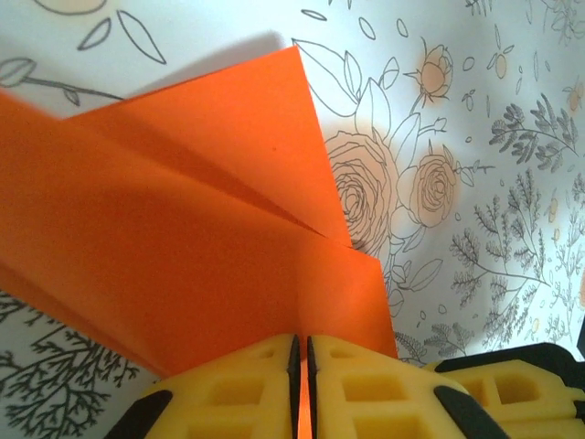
Question: Give me the depth of point (446,313). Use inches.
Answer: 5.6 in

Question: Give the depth of point (122,350) relative to the camera. Use inches.
Answer: 2.7 in

Question: Identify whichever of point (524,159) and point (354,374) lies farther from the camera.
Answer: point (524,159)

Question: What's the spatial distance between point (122,350) and point (524,159) (inches)?
Answer: 7.2 in

